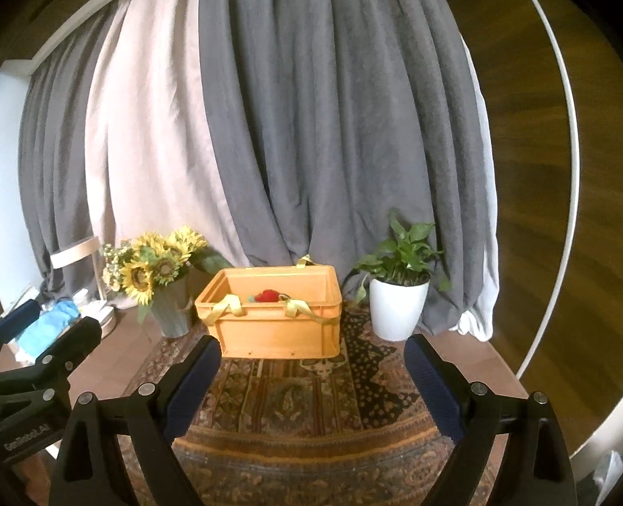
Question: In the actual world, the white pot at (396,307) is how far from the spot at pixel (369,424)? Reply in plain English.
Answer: 25.2 centimetres or so.

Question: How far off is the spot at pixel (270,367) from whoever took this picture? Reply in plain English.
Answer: Close to 47.2 centimetres.

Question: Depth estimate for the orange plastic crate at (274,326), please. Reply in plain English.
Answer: The orange plastic crate at (274,326) sits about 47.2 centimetres away.

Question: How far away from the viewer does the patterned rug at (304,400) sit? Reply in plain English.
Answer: It's roughly 38.9 centimetres from the lens.

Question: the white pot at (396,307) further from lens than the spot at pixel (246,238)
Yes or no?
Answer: No

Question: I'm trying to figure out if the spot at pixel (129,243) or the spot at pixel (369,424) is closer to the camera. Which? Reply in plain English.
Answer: The spot at pixel (369,424).

